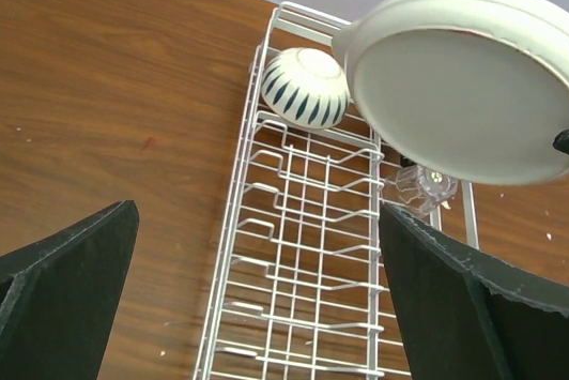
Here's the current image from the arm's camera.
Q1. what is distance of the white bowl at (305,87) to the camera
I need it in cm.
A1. 46.0

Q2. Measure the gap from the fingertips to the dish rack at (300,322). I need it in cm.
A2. 33.1

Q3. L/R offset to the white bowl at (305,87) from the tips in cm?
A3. 3.8 right

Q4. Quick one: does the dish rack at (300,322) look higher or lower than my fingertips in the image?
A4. lower

